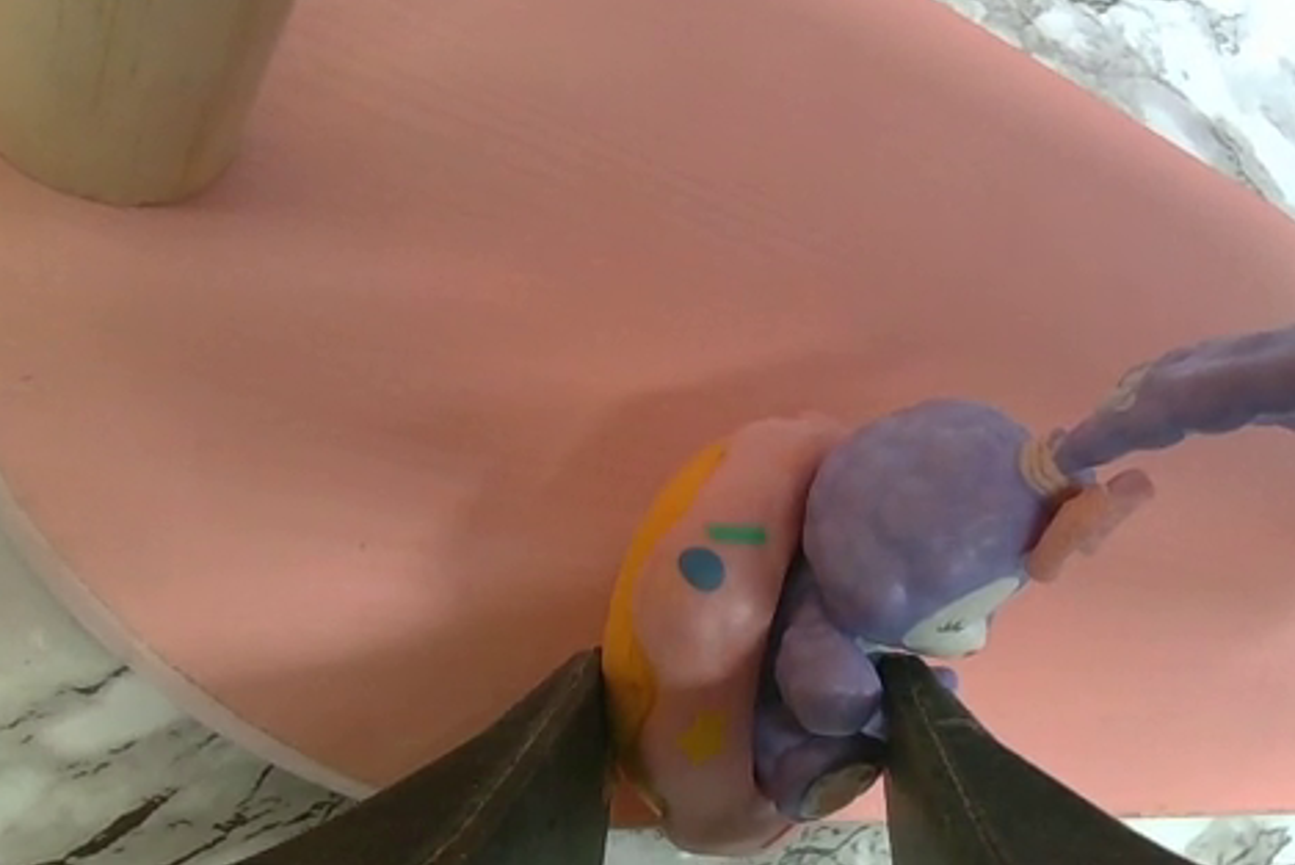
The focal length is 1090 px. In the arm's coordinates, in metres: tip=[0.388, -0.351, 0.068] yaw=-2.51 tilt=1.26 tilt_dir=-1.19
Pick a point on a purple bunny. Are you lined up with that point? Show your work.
Purple bunny: at (942, 507)
Going straight down, the gripper lands at: (748, 683)
Offset right in the picture ~ 0.005 m
Offset up in the picture ~ 0.017 m
Picture right, in the arm's axes = (cos(yaw), sin(yaw)) = (cos(-2.51), sin(-2.51)) = (-0.807, -0.590)
Picture up, in the arm's axes = (-sin(yaw), cos(yaw)) = (0.590, -0.807)
Move = offset right * picture right + offset up * picture up = 0.005 * (-0.807, -0.590) + 0.017 * (0.590, -0.807) = (0.006, -0.017) m
Target = tip + move = (0.388, -0.351) + (0.006, -0.017) = (0.394, -0.368) m
Distance to move = sqrt(0.006**2 + (-0.017)**2) = 0.018 m
Lined up (within 0.02 m)? 0.018 < 0.02, so yes
